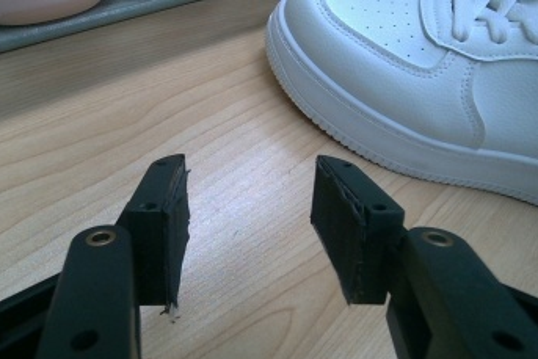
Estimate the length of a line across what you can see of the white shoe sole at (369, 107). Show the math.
Actual size ≈ 19.8 cm
Edges: (267, 47), (535, 205)
Size in the image = √((535 − 267)² + (205 − 47)²) = 311 px
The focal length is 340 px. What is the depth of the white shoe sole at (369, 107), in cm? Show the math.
Distance = focal length × actual size ÷ size in the image = 340 × 19.8 ÷ 311 = 21.6 cm
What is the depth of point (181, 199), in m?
0.094
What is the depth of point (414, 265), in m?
0.068
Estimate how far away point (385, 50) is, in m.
0.173
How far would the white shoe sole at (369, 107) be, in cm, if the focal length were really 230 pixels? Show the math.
Distance = focal length × actual size ÷ size in the image = 230 × 19.8 ÷ 311 = 14.6 cm
